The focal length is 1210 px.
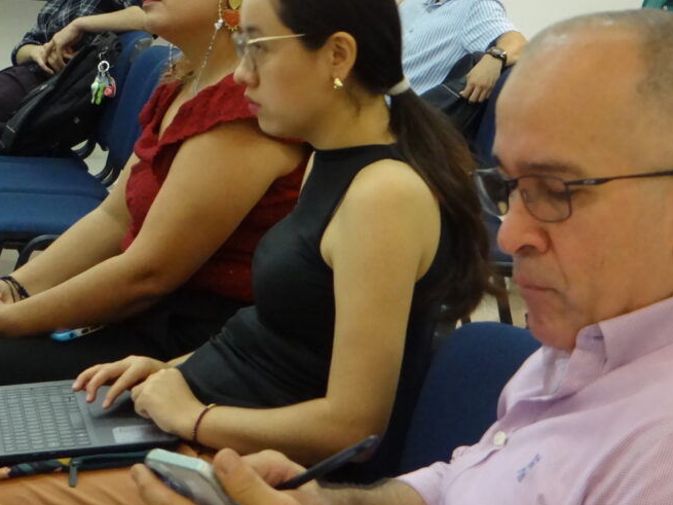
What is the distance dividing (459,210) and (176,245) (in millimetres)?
549

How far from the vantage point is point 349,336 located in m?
1.53

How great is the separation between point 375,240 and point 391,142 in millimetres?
235

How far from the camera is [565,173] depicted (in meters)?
1.06

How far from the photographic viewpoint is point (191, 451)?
166 cm

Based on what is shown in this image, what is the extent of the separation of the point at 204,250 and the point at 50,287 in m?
0.54

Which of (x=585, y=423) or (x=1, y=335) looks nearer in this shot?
(x=585, y=423)

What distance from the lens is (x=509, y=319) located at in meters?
3.06

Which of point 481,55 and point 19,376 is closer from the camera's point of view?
point 19,376

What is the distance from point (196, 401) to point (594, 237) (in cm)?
82

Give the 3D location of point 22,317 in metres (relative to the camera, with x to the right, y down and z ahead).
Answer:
(-0.56, 0.12, 2.17)

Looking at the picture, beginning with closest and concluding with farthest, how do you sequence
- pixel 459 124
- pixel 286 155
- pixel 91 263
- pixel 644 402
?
pixel 644 402
pixel 286 155
pixel 91 263
pixel 459 124

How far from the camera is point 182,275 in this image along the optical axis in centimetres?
205

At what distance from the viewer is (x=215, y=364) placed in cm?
178

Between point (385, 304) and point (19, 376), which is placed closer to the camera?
point (385, 304)

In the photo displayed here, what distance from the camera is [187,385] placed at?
176cm

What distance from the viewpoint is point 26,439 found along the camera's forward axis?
1.67m

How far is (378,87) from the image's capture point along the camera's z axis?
5.70 ft

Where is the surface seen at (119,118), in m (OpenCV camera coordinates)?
(-0.64, -0.39, 3.57)

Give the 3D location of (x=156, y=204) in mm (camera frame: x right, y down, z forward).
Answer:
(-302, -81, 2037)

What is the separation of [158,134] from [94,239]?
0.28 metres

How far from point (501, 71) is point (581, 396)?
2780mm

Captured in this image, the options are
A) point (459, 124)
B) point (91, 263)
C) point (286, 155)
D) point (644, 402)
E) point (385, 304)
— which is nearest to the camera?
point (644, 402)
